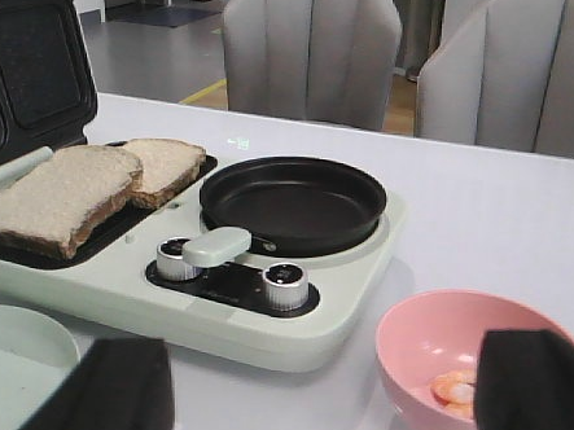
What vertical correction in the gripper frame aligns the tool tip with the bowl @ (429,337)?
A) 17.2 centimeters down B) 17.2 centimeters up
A
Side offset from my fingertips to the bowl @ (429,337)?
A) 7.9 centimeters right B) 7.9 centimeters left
A
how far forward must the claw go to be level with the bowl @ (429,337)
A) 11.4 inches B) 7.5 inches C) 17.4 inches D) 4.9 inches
A
